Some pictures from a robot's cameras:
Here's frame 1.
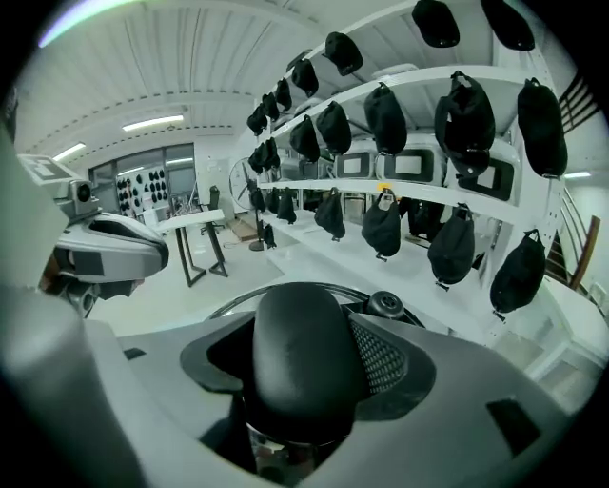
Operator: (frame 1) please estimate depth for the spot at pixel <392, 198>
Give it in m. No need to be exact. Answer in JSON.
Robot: {"answer_m": 0.5}
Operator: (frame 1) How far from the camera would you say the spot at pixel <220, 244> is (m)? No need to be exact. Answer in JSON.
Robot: {"answer_m": 2.6}
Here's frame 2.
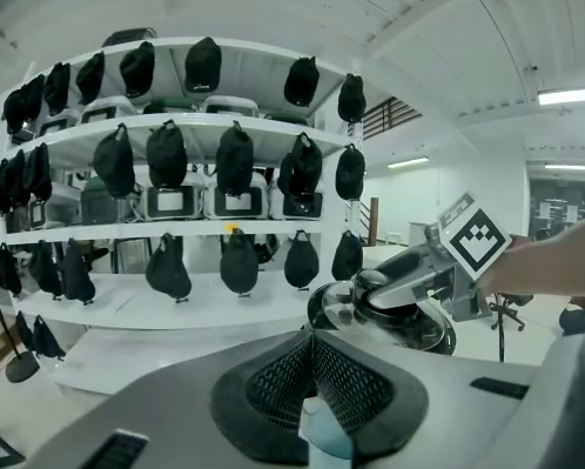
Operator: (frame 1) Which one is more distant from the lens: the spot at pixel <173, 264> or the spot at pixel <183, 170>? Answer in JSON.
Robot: {"answer": "spot at pixel <183, 170>"}
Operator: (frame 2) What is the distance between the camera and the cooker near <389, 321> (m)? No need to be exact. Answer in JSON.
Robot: {"answer_m": 0.2}
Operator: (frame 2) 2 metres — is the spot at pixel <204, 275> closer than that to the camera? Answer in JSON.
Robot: {"answer": true}
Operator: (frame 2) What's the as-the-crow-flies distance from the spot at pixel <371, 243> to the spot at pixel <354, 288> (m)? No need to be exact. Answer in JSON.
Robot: {"answer_m": 4.1}
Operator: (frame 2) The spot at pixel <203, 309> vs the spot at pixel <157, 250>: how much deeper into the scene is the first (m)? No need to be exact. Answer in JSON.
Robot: {"answer_m": 0.2}
